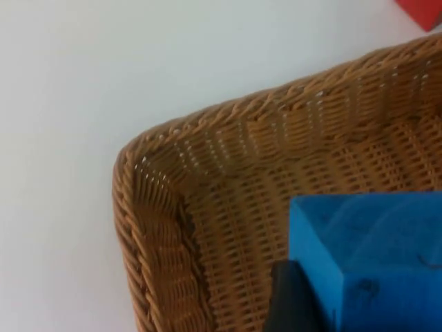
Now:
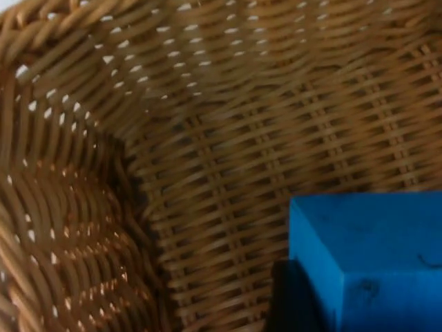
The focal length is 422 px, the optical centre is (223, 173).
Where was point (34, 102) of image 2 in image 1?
[147, 174]
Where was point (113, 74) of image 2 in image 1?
[183, 161]
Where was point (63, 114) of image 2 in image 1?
[158, 180]
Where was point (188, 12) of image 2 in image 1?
[220, 134]
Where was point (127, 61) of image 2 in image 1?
[189, 155]
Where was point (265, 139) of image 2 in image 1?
[259, 196]
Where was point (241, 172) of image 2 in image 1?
[246, 214]
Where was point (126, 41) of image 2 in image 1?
[190, 146]
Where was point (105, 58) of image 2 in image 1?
[180, 154]
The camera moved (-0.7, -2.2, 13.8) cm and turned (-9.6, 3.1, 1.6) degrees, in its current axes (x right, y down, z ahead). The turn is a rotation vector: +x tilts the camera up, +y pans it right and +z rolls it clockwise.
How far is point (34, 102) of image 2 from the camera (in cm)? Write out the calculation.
Same point in image 1: (147, 174)
Lens distortion: small
Corrected for the turn = (147, 174) rotated by (9.6, -3.1, -1.6) degrees = (121, 105)
Parallax in x = 121 - 34 = 87 px
Pixels from centre = 121 - 223 = -102 px
Depth = (focal length * move right - pixels from centre * move ahead) / parallax = (422 * (-0.7) - (-102) * 13.8) / 87 = (-295.4 - (-1407.6)) / 87 = 1112.2 / 87 = 12.8 cm
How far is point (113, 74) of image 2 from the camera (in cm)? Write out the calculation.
Same point in image 1: (183, 161)
Lens distortion: small
Corrected for the turn = (183, 161) rotated by (9.6, -3.1, -1.6) degrees = (157, 90)
Parallax in x = 157 - 113 = 44 px
Pixels from centre = 157 - 223 = -66 px
Depth = (focal length * move right - pixels from centre * move ahead) / parallax = (422 * (-0.7) - (-66) * 13.8) / 44 = (-295.4 - (-910.8)) / 44 = 615.4 / 44 = 14.0 cm
